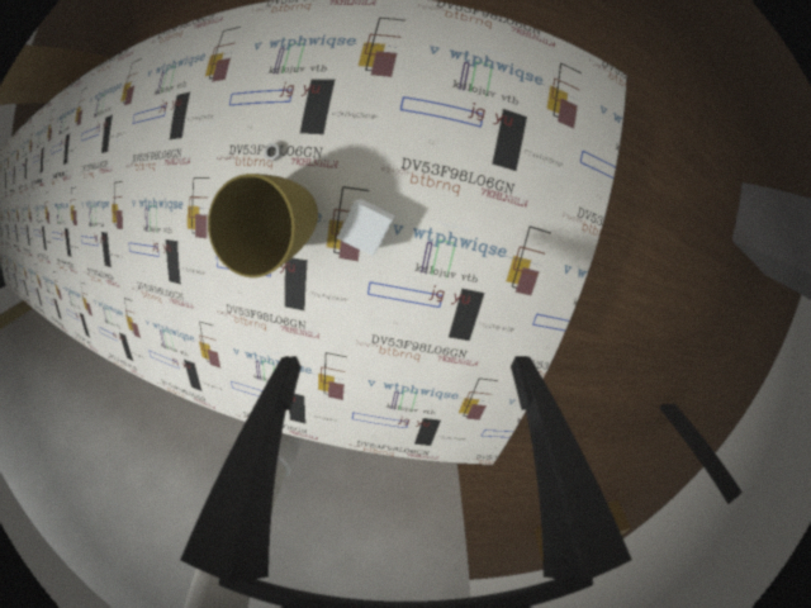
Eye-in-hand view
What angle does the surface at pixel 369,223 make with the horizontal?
0 degrees
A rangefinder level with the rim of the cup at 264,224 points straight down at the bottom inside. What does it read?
7.6 cm
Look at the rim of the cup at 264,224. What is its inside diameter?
7.6 cm
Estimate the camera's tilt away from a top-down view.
23 degrees
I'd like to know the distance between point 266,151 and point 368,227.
13.1 cm
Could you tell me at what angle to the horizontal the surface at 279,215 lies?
0 degrees
